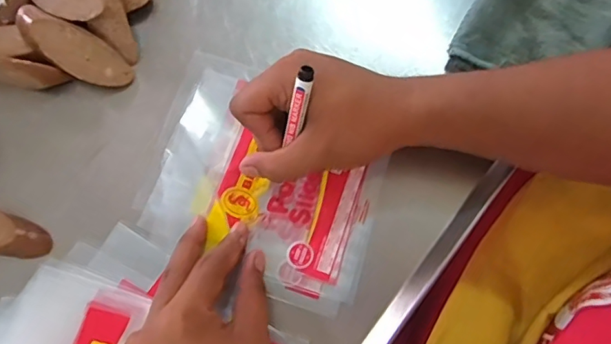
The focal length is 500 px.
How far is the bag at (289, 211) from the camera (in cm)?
42.2
